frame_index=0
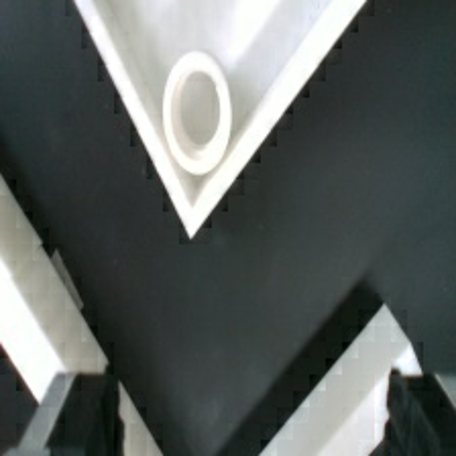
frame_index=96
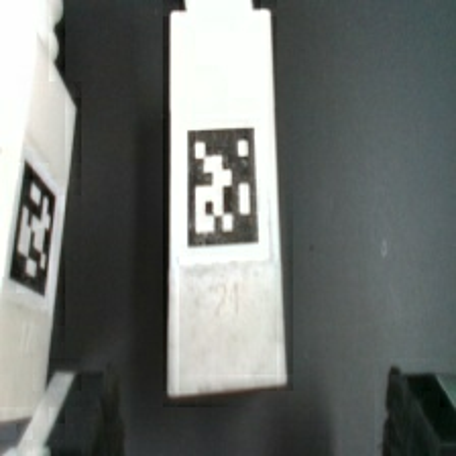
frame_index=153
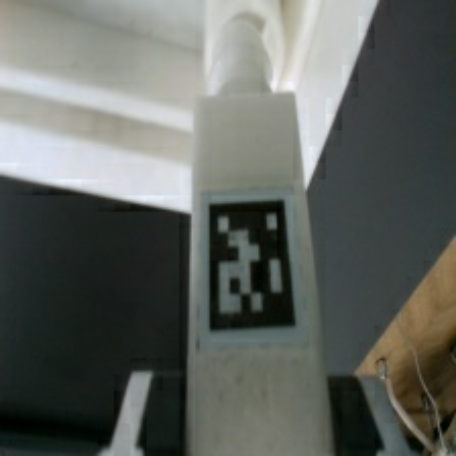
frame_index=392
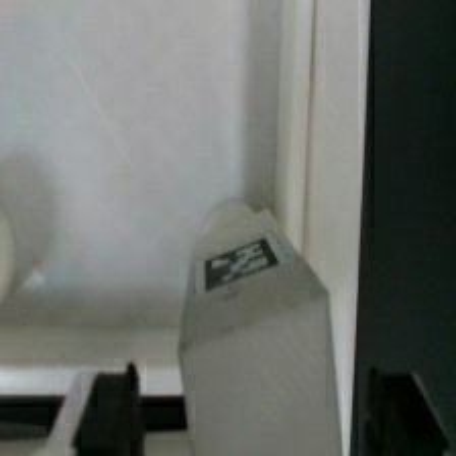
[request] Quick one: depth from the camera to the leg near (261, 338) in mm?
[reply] 65 millimeters
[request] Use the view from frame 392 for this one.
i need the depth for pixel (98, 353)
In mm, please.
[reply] 143 millimeters
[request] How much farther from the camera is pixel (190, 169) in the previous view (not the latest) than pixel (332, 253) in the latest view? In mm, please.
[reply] 34 millimeters
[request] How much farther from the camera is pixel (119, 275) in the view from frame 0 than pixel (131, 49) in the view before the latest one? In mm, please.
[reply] 45 millimeters
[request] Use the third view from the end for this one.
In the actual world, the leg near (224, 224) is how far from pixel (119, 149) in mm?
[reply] 56 millimeters
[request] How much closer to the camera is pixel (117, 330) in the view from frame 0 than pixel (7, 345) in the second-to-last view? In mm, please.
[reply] 79 millimeters
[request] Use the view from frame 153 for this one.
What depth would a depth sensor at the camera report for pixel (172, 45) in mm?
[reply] 157 millimeters
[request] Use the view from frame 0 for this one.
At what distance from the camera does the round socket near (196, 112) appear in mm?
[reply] 177 millimeters
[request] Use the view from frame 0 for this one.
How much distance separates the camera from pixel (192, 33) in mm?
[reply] 172 millimeters
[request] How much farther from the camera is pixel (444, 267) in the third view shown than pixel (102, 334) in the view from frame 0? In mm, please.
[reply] 1494 millimeters
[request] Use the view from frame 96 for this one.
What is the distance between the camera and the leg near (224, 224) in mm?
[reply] 86 millimeters
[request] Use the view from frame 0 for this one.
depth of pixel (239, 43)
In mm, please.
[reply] 174 millimeters
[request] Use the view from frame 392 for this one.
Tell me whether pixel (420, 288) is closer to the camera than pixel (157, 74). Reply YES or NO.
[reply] NO
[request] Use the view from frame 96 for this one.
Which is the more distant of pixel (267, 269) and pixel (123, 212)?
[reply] Pixel (123, 212)
